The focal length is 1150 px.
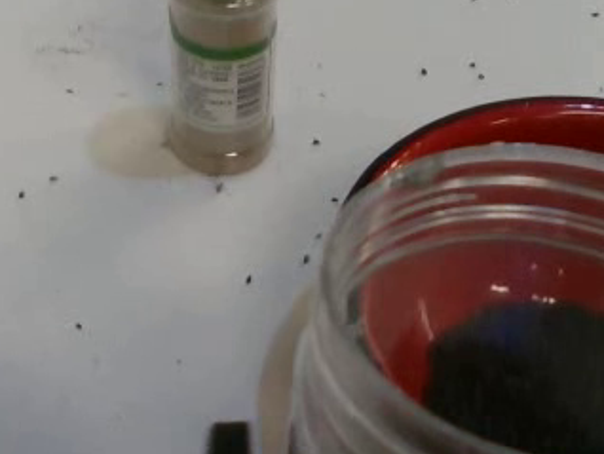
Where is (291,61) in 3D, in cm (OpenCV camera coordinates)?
(-0.4, -6.5, 45.4)

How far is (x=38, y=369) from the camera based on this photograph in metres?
0.346

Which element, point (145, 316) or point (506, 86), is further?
point (506, 86)

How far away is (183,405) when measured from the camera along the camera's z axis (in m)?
0.341

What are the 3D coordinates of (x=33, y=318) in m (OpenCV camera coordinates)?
(-0.085, 0.029, 0.359)

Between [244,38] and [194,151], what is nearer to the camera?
[244,38]

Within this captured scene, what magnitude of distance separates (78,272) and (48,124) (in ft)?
0.240

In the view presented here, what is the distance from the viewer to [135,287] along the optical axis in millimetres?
371

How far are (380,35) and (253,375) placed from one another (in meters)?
0.177

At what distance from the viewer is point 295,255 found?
1.264ft

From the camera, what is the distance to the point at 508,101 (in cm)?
34.8

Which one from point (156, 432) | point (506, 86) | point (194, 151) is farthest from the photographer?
point (506, 86)

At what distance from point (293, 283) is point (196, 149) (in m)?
0.064

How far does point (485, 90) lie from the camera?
1.477 feet

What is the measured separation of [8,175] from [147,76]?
72mm

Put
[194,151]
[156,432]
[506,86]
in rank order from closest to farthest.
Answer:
[156,432]
[194,151]
[506,86]

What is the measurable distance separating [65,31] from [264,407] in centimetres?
19.4

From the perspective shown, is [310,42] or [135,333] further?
[310,42]

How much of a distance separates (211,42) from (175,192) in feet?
0.197

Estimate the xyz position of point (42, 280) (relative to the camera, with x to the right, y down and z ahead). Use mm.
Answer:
(-84, 17, 370)

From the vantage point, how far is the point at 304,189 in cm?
40.7

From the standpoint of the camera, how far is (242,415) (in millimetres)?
340

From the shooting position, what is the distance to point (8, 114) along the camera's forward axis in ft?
1.385
